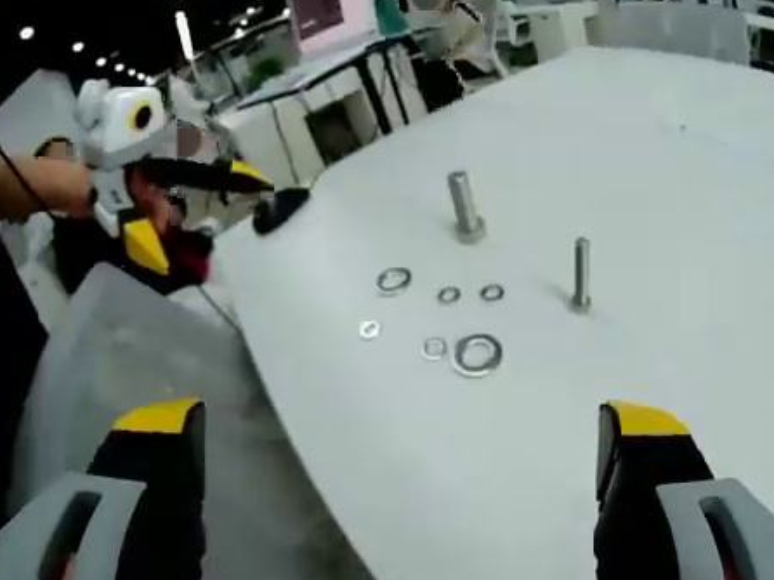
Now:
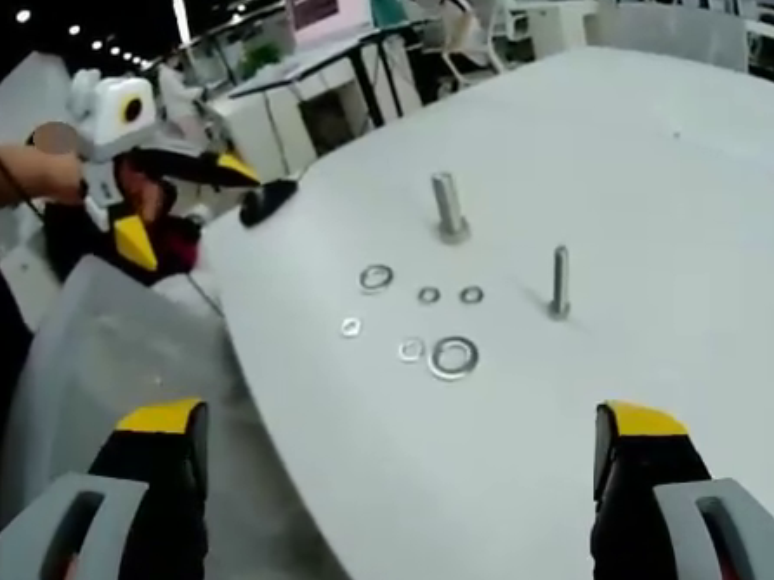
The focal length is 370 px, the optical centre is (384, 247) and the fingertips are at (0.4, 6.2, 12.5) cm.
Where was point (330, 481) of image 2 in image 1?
[354, 487]
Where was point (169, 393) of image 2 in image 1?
[173, 397]
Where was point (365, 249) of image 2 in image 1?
[380, 253]
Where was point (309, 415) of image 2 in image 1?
[331, 421]
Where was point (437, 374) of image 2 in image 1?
[461, 372]
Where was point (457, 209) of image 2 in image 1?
[472, 208]
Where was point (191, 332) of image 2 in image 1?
[207, 342]
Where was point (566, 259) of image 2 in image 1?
[587, 251]
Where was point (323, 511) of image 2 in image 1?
[347, 517]
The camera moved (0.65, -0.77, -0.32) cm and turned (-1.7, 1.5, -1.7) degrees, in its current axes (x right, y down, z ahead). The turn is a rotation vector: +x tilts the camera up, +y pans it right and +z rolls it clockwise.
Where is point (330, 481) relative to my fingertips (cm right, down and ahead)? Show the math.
In image 1: (354, 487)
Lens distortion: too large to triangulate
Estimated depth ~ 19.3 cm
Right of the camera ~ -3.3 cm
Down from the camera ~ 14.4 cm
From the fingertips = (right, down, depth) - fingertips = (-3.3, 14.4, 19.3) - (0.4, 6.2, 12.5) = (-3.7, 8.2, 6.8) cm
Would closing now pinch that exact spot? no
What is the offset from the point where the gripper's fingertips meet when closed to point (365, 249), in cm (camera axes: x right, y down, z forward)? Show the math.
In image 1: (380, 253)
Lens distortion: small
Corrected for the turn = (380, 253) rotated by (1.7, -1.5, 1.7) degrees = (370, 242)
Shift in y = 242 - 249 = -7 px, too small to triangulate
Estimated depth ~ 38.0 cm
Right of the camera = (x - centre x) * depth / focal length = (365 - 384) * 38.0 / 370 = -2.0 cm
Down from the camera = (y - centre y) * depth / focal length = (249 - 247) * 38.0 / 370 = 0.2 cm
From the fingertips = (right, down, depth) - fingertips = (-2.0, 0.2, 38.0) - (0.4, 6.2, 12.5) = (-2.4, -6.0, 25.5) cm
Would closing now pinch that exact spot? no
